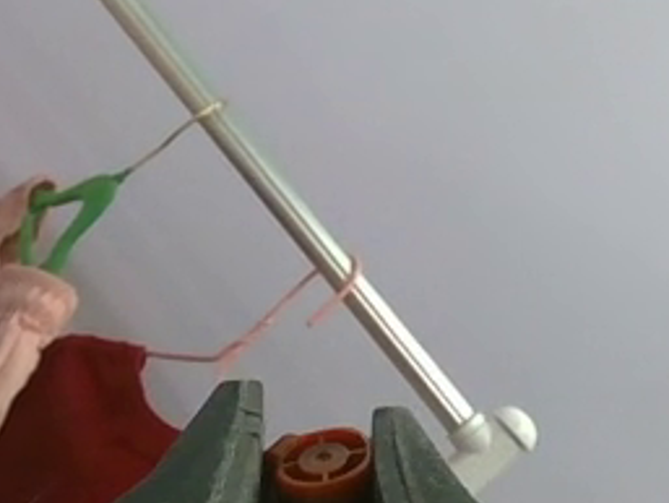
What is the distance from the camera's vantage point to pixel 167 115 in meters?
0.861

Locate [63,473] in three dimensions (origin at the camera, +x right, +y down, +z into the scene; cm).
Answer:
(-16.1, 13.2, 66.3)

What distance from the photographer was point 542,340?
0.842 metres

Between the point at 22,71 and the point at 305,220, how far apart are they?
0.319 m

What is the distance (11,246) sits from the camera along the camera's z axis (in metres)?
0.719

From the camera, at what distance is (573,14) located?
86.2cm

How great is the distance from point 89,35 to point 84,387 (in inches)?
11.30

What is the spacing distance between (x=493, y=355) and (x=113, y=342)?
280mm

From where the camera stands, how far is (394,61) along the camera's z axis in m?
0.857

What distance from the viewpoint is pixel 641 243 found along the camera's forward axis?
848 millimetres

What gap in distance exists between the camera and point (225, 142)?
2.213 feet

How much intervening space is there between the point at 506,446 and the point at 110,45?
43.9cm

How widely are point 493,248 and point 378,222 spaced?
8.8 centimetres

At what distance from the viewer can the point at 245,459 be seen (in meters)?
0.115

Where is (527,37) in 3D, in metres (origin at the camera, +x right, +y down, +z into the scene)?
(0.145, -0.162, 0.860)

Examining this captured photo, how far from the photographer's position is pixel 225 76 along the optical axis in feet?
2.805

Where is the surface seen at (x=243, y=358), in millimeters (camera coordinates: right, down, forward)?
(-68, 79, 826)

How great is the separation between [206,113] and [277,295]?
20.3 cm
